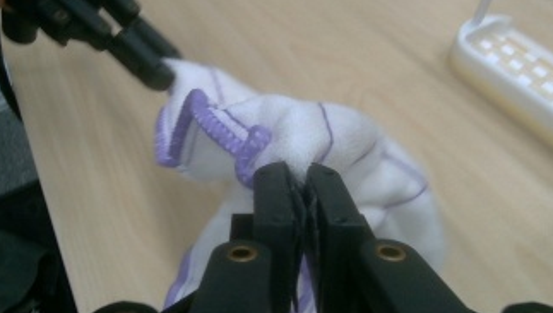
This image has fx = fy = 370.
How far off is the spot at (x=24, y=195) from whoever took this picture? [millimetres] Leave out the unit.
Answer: 390
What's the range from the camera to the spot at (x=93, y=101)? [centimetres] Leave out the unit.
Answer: 31.3
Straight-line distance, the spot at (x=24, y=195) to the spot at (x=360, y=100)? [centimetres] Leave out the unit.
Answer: 36.5
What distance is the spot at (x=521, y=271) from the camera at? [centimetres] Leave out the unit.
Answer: 23.2
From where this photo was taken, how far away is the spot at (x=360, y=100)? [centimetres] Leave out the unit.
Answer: 31.3
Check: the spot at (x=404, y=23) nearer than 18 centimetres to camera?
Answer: No.
